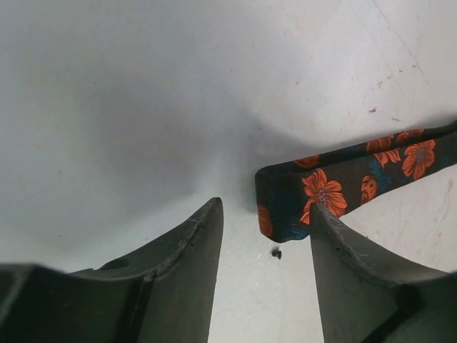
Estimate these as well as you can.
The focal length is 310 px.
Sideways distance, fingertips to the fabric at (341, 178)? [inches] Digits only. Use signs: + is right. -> +1.8
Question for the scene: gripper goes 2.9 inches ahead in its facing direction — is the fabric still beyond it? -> no
